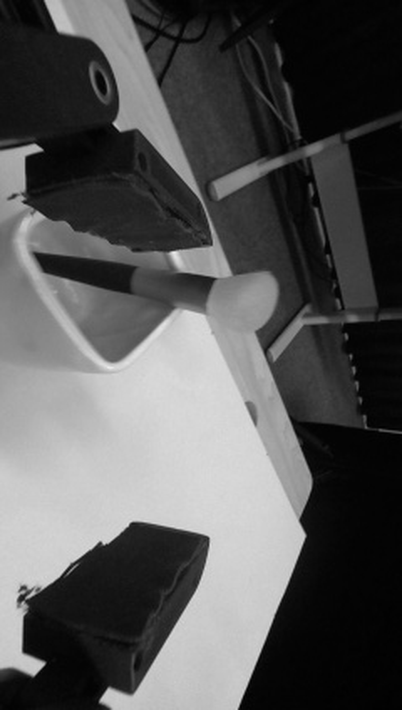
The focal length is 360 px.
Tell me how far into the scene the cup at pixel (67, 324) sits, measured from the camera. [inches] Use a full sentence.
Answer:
The cup at pixel (67, 324) appears at a camera distance of 6.2 inches.
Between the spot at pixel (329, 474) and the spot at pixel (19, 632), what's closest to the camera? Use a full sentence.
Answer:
From the camera's viewpoint, the closer of the spot at pixel (329, 474) and the spot at pixel (19, 632) is the spot at pixel (19, 632).
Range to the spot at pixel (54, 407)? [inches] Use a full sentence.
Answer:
The z-distance from the camera to the spot at pixel (54, 407) is 10.6 inches.
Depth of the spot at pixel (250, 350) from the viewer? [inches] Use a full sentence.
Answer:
The range from the camera to the spot at pixel (250, 350) is 19.6 inches.
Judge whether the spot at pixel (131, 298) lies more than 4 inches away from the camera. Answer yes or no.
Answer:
Yes
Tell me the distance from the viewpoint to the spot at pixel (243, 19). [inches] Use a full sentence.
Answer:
The spot at pixel (243, 19) lies at roughly 58.5 inches from the camera.
